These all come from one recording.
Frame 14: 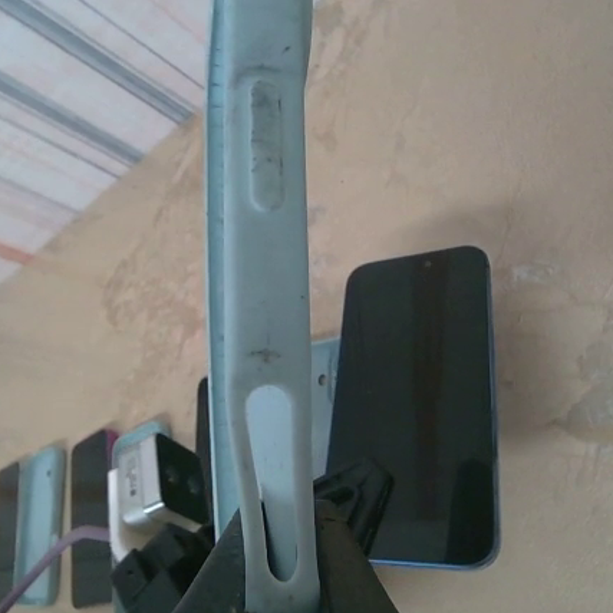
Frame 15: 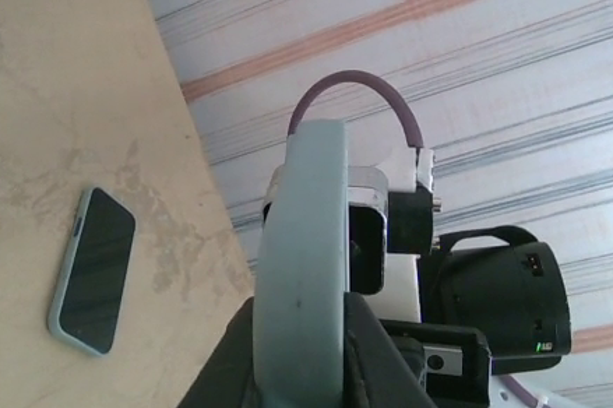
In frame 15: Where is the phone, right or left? left
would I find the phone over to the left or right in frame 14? right
